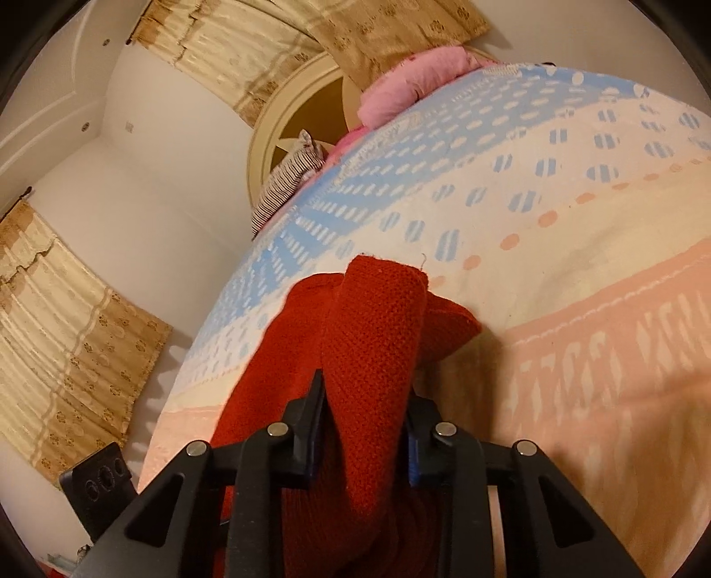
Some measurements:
Operator: What's the 3D distance the point at <429, 87> to the point at <200, 243>?
Options: 211.7 cm | 108.0 cm
Robot: 211.7 cm
Operator: Are the camera and the point at <286, 85> separated by more than 200 cm?
Options: No | Yes
Robot: No
Operator: Between the point at <491, 130> and the point at <400, 199>, how far is it?
Options: 48.3 cm | 16.6 cm | 23.7 cm | 33.8 cm
Robot: 16.6 cm
Operator: the depth at the point at <392, 362>?
Options: 9.5 cm | 5.5 cm | 3.2 cm | 16.2 cm
Robot: 9.5 cm
Operator: I'm wondering how far the point at <482, 306> is from the point at <392, 362>.
Options: 9.1 cm | 4.2 cm
Robot: 9.1 cm
